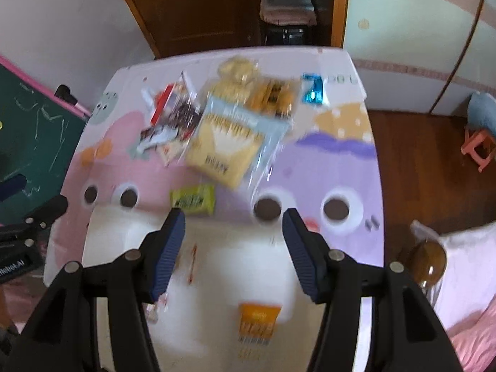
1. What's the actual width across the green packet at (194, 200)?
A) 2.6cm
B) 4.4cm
B
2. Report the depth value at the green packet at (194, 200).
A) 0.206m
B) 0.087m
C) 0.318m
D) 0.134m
C
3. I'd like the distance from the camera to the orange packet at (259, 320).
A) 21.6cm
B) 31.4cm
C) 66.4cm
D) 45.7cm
A
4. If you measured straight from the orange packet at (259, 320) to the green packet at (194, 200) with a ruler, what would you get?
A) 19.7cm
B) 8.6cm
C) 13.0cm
A
